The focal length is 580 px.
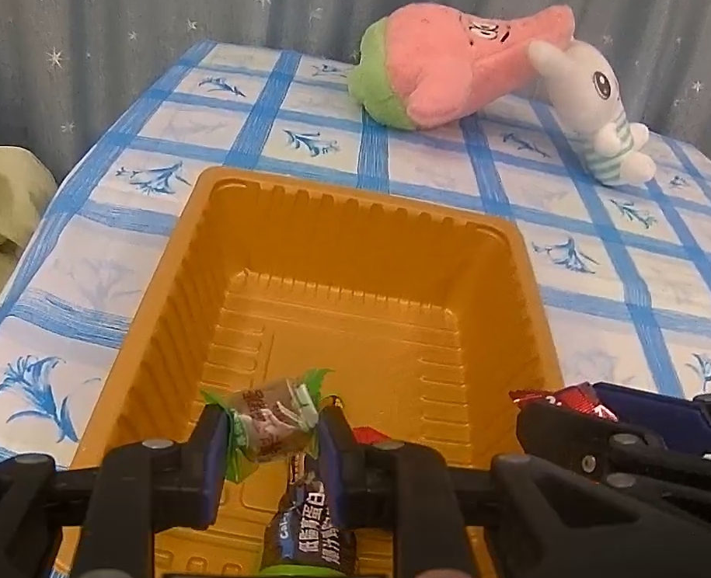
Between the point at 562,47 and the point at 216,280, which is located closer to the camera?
the point at 216,280

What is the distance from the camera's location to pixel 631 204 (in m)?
0.59

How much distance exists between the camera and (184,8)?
2.461ft

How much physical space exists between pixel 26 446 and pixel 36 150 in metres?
0.81

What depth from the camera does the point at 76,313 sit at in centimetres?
33.1

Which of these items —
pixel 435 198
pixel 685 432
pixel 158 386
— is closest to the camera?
pixel 685 432

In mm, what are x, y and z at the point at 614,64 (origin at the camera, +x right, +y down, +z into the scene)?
(400, -331, 767)

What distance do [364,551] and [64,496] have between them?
20.4cm

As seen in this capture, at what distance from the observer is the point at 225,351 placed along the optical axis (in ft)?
1.11

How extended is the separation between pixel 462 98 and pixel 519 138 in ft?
0.51

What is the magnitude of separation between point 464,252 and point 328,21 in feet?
1.74

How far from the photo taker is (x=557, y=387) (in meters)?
0.28

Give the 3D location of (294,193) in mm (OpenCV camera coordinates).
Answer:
(-39, -61, 369)

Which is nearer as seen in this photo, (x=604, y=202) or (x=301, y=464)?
(x=301, y=464)

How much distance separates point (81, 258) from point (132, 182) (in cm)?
10.2

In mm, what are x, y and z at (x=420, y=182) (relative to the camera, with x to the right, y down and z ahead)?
(61, -98, 529)

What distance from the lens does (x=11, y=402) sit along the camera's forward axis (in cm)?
27.2

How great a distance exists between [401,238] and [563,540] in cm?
31.9

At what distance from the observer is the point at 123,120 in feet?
1.71

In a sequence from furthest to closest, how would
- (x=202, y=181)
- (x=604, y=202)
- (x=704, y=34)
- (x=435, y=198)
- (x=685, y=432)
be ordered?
1. (x=704, y=34)
2. (x=604, y=202)
3. (x=435, y=198)
4. (x=202, y=181)
5. (x=685, y=432)

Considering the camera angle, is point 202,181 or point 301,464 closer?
point 301,464

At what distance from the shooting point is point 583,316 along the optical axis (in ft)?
1.41

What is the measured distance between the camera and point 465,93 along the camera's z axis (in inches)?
21.29
